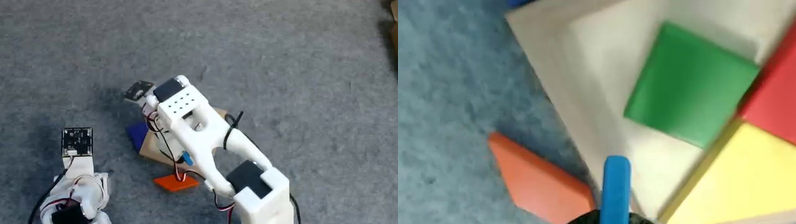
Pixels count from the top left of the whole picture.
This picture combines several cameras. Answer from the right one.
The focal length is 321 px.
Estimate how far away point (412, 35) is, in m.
0.119
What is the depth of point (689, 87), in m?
0.114
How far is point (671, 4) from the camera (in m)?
0.102
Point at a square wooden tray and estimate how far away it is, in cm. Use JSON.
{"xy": [548, 54], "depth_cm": 11.6}
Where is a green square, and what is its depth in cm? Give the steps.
Pixel: (692, 85)
Edge pixels: (669, 134), (712, 42)
Span in pixels = sqrt((712 - 669)^2 + (134 - 42)^2) = 102 px
True span ≈ 3.6 cm
Depth = focal length * true span / span in pixels = 321 * 3.6 / 102 = 11.3 cm
